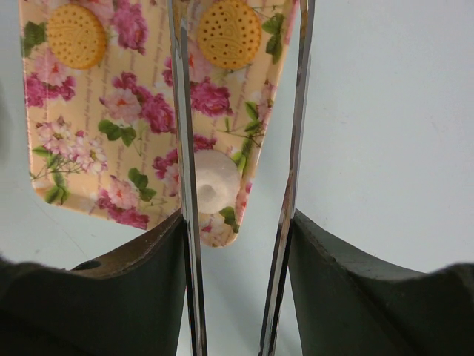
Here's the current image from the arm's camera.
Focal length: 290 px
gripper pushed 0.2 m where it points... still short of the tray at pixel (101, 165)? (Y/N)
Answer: N
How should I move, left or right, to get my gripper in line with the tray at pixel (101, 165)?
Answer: Left
